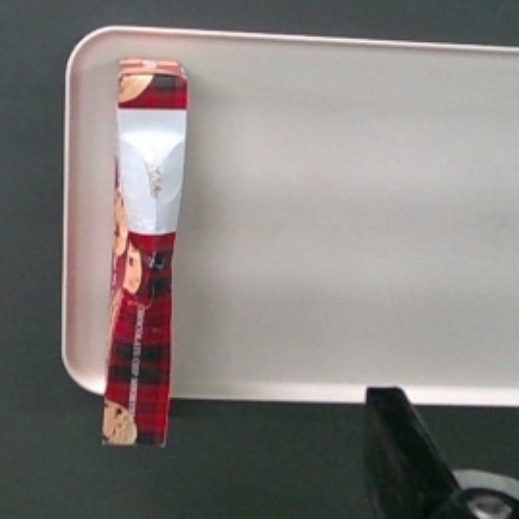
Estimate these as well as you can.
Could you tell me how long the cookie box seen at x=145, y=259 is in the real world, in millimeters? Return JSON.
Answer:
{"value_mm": 228}
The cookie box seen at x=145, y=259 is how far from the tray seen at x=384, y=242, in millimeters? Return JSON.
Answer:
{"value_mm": 180}
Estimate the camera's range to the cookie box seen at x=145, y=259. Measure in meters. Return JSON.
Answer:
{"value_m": 0.427}
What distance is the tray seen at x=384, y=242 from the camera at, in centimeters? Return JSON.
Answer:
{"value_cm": 51.2}
